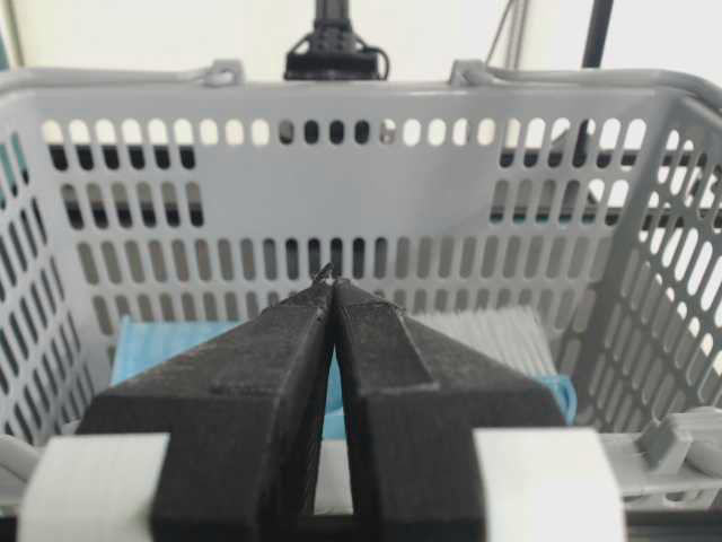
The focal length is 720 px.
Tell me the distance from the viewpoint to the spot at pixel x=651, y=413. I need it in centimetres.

45.5 centimeters.

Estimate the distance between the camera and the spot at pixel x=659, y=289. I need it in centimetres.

46.0 centimeters.

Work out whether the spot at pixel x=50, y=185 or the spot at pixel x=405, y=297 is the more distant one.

The spot at pixel x=405, y=297.

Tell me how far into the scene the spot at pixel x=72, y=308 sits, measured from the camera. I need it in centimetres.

50.2 centimeters.

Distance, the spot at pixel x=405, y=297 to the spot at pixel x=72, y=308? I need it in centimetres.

24.0 centimeters.

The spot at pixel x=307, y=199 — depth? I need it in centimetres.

49.1 centimeters.

